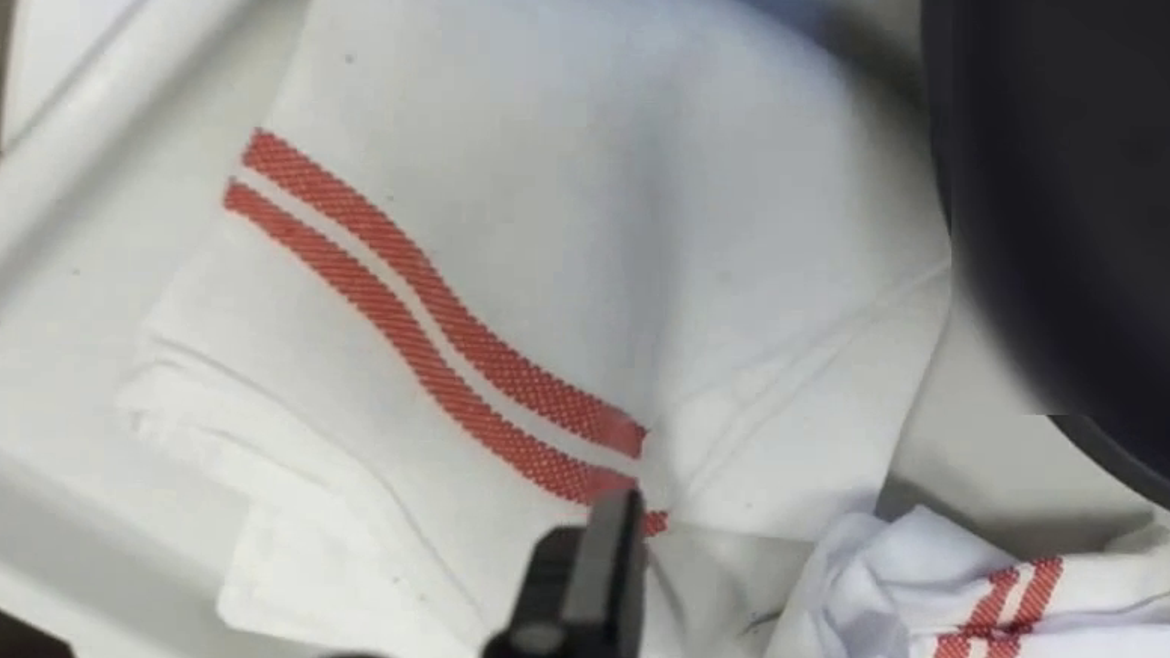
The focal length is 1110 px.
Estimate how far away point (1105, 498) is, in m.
0.334
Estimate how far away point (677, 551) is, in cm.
33.8
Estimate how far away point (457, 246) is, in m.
0.266
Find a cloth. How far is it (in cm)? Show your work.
Location: (560, 281)
Opposite edges: (228, 184), (873, 496)
Size in the image = sqrt((873 - 228)^2 + (496 - 184)^2) = 716 px
Physical size ≈ 18.9 cm
Depth = focal length * physical size / size in the image = 1110 * 18.9 / 716 = 29.3 cm
